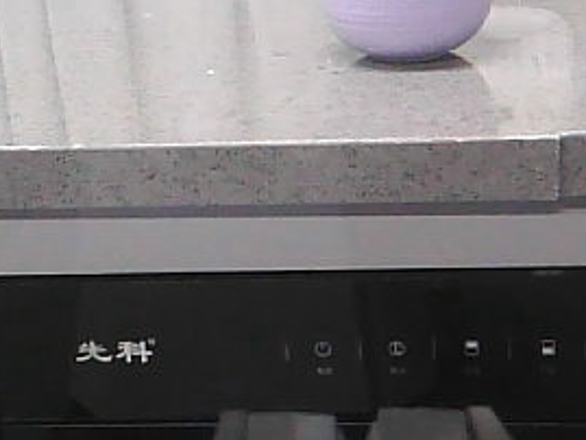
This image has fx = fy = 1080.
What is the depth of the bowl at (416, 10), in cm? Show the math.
Actual size: about 11.3 cm
Edges: (325, 10), (486, 10)
Size in the image = 486 - 325 = 161 px
Depth = focal length * actual size / size in the image = 1080 * 11.3 / 161 = 75.8 cm
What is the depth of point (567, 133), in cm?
61.3
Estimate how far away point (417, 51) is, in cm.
75.6
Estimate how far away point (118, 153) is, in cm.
63.8
